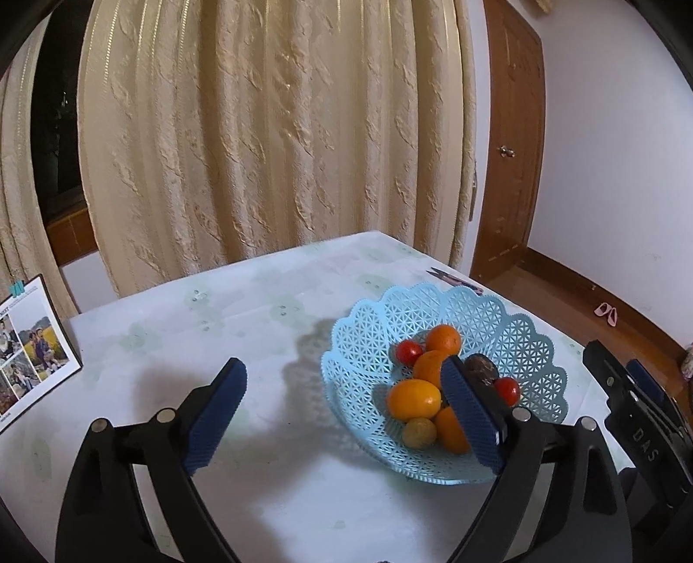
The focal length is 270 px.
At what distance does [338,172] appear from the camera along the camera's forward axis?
73.7 cm

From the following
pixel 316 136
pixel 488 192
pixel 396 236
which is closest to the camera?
pixel 316 136

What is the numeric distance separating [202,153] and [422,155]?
0.67m

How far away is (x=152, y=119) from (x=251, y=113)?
255mm

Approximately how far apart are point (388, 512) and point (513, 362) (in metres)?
0.18

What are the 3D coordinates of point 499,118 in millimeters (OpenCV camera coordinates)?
(850, -906, 1104)

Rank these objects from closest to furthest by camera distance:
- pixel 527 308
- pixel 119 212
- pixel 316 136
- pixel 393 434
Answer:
pixel 393 434
pixel 119 212
pixel 316 136
pixel 527 308

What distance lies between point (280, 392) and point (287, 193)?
0.51 m

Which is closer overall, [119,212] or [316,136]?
[119,212]

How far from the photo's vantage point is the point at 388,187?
0.79 m

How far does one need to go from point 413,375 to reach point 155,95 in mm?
621

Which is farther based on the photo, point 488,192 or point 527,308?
point 527,308

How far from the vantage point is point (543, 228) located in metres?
1.82

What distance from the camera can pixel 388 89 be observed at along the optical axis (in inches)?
24.73

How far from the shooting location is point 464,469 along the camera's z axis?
12.9 cm

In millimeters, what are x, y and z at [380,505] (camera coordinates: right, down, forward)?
(25, 160, 141)

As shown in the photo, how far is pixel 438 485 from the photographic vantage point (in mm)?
150

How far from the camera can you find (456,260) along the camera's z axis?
1015mm

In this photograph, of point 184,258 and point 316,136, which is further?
point 316,136

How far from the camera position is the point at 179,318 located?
31.8 cm

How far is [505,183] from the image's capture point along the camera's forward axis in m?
1.38

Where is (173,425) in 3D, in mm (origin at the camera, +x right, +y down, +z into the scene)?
(-52, 43, 59)

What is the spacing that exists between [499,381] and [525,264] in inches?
94.78
